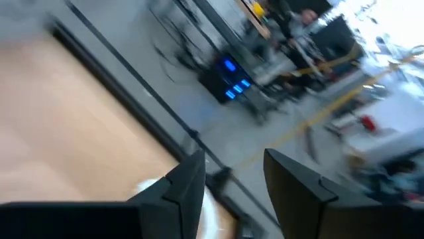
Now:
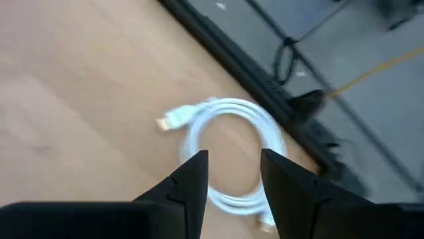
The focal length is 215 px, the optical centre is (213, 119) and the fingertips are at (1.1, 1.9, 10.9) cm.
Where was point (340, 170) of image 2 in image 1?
[248, 218]
